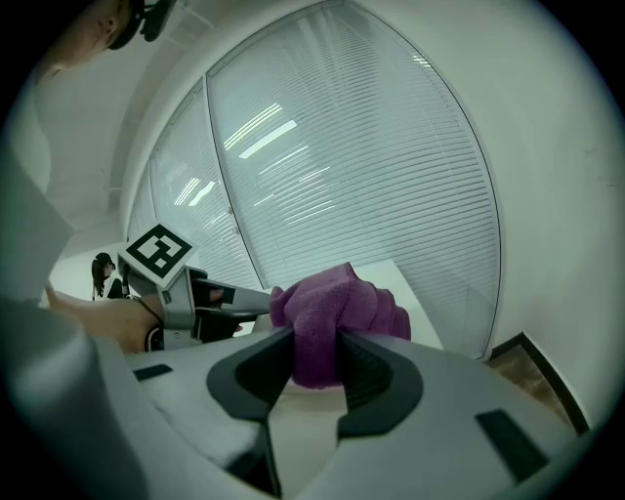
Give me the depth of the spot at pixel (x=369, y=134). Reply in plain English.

Around 42.8 centimeters.

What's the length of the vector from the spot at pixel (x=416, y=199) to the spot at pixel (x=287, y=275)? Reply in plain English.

Roughly 61.8 centimeters.

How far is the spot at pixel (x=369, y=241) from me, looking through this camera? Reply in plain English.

About 52.6 centimeters.

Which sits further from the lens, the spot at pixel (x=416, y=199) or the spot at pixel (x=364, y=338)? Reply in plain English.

The farther one is the spot at pixel (x=416, y=199).

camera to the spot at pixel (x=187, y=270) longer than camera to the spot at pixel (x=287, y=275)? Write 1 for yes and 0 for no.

0

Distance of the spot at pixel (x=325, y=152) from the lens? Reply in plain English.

It's about 49.3 centimeters away.

